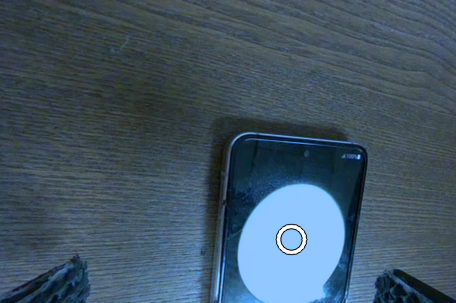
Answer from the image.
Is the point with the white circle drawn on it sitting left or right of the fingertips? right
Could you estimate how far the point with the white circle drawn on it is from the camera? 5.4 inches
